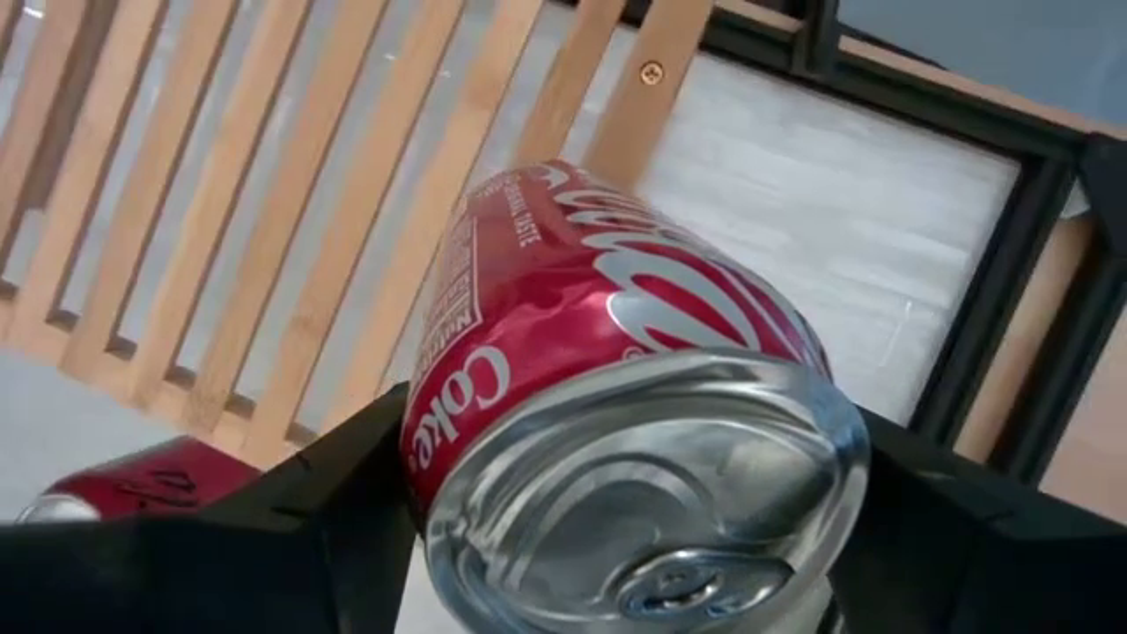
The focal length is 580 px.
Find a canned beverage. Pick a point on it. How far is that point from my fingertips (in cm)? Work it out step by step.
Where the fingertips would meet: pixel (617, 415), depth ≈ 10.9 cm
Canned beverage: pixel (636, 442), depth ≈ 7.0 cm
Ahead = object depth − fingertip depth = 7.0 − 10.9 = -3.9 cm
Right of the fingertips ≈ -0.1 cm
Down from the fingertips ≈ -0.3 cm
Straight-line distance = √(ahead² + right² + down²) = √((-3.9)² + (-0.1)² + (-0.3)²) = 3.9 cm
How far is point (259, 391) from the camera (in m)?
0.228
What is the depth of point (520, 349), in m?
0.072
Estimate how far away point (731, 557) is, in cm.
7.7
